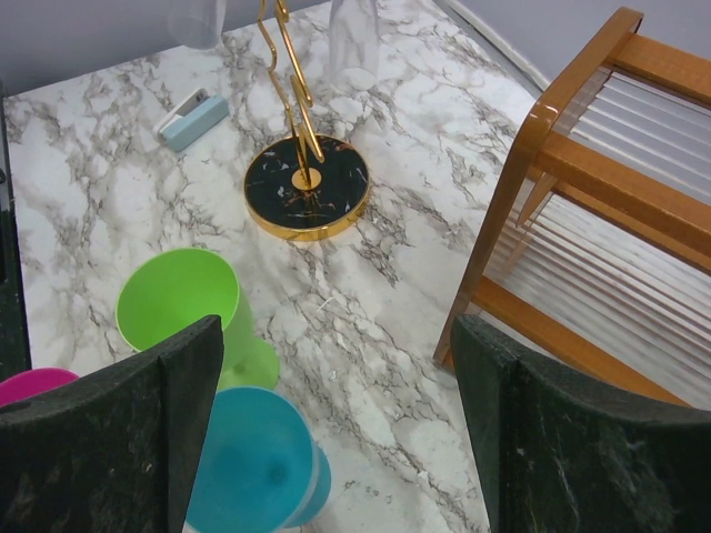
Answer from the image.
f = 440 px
camera depth of the point at (x=539, y=418): 8.2 cm.
camera depth of the point at (x=656, y=201): 16.5 cm.
camera depth of the point at (x=174, y=207): 54.4 cm.
camera depth of the point at (x=47, y=476): 6.3 cm.
